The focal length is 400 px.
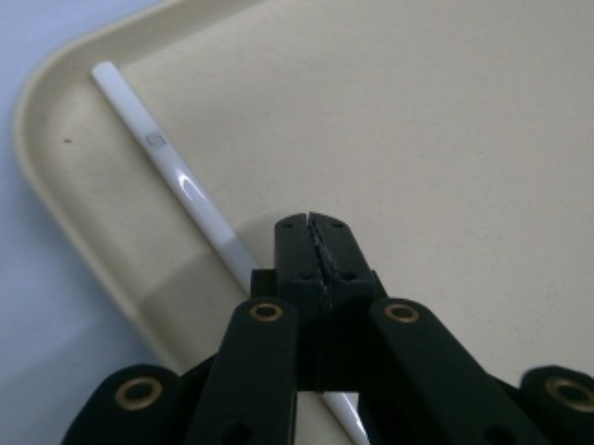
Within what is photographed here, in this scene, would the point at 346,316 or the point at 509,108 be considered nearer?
the point at 346,316

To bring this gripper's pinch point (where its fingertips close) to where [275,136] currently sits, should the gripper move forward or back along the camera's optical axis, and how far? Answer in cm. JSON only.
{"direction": "forward", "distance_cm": 1.9}

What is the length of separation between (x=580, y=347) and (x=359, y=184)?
8.7 cm

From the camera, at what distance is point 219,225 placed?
11.6 cm

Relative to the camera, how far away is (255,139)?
0.425 feet

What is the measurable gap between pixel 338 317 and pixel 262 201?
2.20 inches

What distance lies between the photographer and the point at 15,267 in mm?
100

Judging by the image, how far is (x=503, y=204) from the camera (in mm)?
146

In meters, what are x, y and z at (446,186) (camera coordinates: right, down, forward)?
(0.052, -0.013, 0.143)

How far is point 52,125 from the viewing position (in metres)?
0.111

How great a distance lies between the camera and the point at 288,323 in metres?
0.067

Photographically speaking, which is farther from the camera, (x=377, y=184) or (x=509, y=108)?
(x=509, y=108)

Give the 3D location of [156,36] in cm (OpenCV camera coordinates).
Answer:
(-4.6, -6.1, 12.8)

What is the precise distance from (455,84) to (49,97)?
144 mm

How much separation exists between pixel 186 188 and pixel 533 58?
16.1 cm

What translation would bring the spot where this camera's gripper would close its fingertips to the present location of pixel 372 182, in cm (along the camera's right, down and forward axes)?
(2.1, -2.0, 2.2)

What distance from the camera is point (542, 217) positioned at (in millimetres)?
149

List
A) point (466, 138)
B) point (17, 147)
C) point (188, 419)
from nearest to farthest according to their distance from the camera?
1. point (188, 419)
2. point (17, 147)
3. point (466, 138)

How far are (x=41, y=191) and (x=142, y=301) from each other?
0.037 meters

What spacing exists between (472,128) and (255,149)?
85mm

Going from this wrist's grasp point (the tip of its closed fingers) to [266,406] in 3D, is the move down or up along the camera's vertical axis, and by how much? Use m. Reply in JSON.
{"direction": "down", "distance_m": 0.016}

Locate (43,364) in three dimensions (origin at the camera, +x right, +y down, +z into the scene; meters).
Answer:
(-0.062, 0.035, 0.094)

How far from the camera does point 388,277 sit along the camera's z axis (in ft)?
0.408

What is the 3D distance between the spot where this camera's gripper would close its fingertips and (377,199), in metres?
0.034

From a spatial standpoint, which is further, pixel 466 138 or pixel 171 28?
pixel 466 138

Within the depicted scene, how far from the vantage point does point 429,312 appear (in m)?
0.072

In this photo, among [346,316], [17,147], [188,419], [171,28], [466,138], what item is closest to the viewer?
[188,419]
